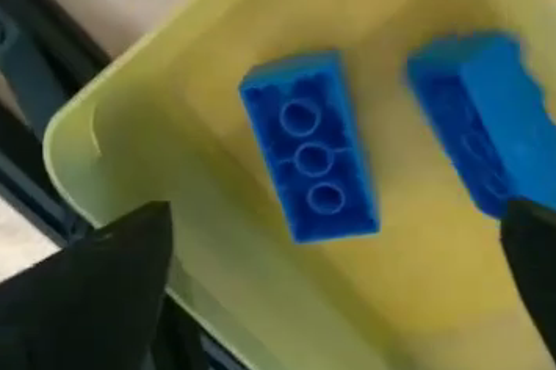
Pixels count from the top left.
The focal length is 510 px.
left/right + up/down from the gripper axis to the blue block at (x=293, y=93)
Answer in a sentence.
The end effector points straight at the blue block at (x=293, y=93) after shifting 0.8 cm to the left and 1.4 cm up.

Give the distance from the end effector fingertips to the yellow bin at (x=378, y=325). Answer in a sentence.
The Euclidean distance from the gripper fingertips to the yellow bin is 15.3 cm.

Compute the distance along the gripper's forward axis from the finger tips to the blue block at (x=293, y=93). Answer in a sentence.
Along where the gripper points, the separation between its tips and the blue block at (x=293, y=93) is 5.5 cm.

